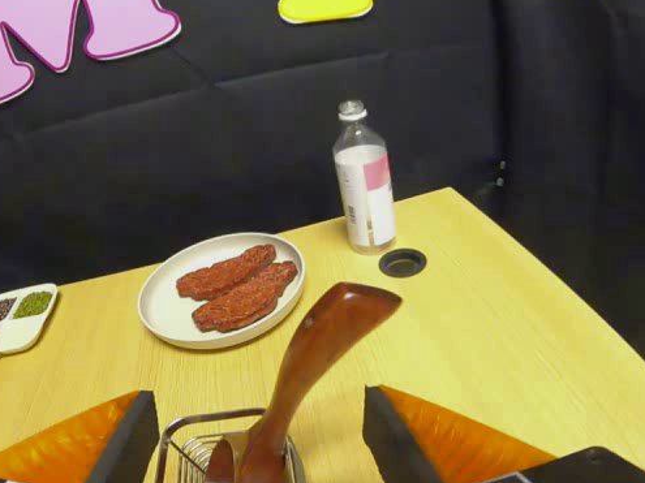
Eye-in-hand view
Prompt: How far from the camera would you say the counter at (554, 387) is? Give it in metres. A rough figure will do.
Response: 0.27 m

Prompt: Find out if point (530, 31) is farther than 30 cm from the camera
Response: yes

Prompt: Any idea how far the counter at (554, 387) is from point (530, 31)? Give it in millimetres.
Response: 646 mm

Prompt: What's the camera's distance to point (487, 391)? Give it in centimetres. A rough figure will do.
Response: 29 cm

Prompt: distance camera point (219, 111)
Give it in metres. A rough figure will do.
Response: 0.58 m

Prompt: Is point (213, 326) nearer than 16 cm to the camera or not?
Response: no

